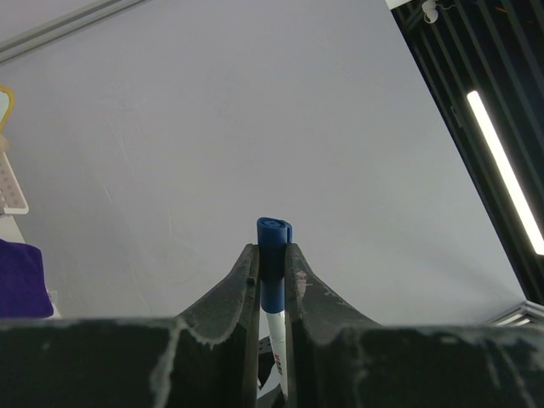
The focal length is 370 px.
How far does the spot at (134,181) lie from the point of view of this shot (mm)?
I'd estimate 812 millimetres.
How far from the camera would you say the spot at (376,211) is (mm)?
Depth: 828 millimetres.
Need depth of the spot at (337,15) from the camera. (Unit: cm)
83.2 centimetres or so.
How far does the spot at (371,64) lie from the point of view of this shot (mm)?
It's about 833 millimetres away.
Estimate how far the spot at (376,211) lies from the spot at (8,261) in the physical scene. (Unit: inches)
They're about 28.5 inches apart.
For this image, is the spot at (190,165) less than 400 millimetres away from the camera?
no
